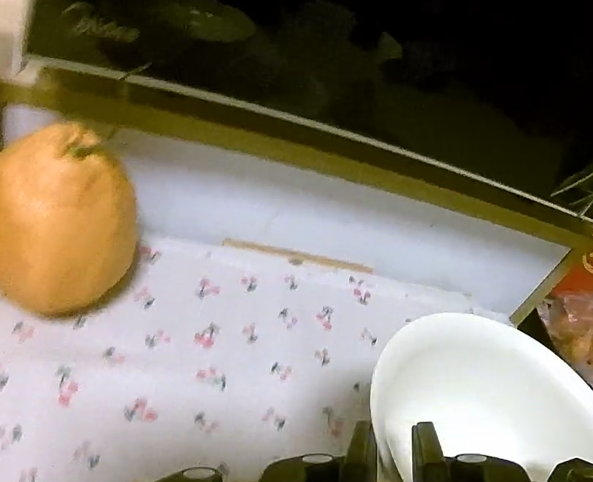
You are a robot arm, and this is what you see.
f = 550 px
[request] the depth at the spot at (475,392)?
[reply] 204 millimeters
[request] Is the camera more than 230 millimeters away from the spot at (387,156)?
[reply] yes
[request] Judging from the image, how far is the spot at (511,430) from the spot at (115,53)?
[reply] 251 millimeters
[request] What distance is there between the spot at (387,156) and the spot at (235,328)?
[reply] 158 millimeters
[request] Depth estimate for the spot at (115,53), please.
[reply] 246 millimeters
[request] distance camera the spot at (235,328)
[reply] 326 millimeters
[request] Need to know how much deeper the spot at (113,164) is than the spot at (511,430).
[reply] 65 millimeters
